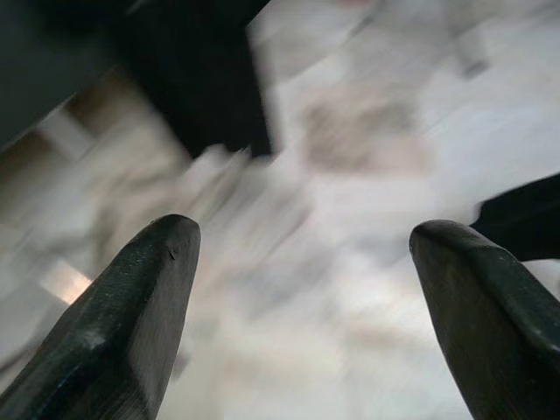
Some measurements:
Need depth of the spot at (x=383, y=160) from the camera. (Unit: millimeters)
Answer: 890mm
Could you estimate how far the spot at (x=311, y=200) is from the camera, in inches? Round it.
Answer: 34in
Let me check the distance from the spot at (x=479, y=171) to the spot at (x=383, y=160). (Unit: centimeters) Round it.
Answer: 22cm
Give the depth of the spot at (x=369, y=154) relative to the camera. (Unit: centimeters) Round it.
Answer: 91cm
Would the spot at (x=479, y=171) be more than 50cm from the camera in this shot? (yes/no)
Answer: yes
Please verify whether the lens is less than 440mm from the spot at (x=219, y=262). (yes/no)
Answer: no
